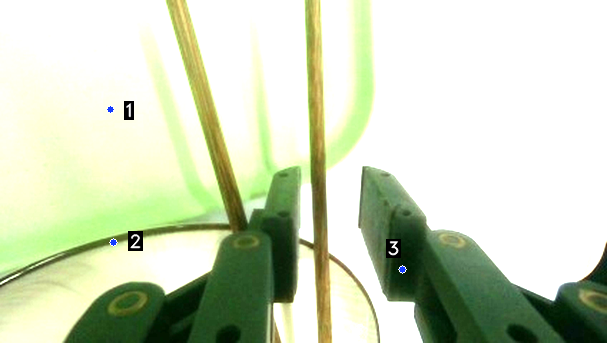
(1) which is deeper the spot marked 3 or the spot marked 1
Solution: spot marked 1
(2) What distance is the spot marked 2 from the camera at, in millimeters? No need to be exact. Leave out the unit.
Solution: 91
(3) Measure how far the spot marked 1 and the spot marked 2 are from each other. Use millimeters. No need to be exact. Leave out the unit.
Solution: 40
